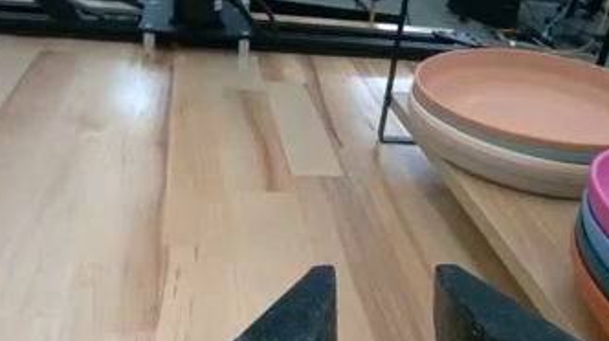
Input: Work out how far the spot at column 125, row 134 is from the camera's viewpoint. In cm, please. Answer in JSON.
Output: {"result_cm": 49.5}
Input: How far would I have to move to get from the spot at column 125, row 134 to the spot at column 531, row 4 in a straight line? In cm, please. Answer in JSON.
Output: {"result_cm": 601.5}
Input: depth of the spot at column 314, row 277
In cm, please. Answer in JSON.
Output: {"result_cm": 9.8}
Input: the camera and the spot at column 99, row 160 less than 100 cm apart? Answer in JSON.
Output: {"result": true}
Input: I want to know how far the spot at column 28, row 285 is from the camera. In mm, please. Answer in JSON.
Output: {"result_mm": 324}
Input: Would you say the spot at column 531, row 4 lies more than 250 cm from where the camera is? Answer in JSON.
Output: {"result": true}
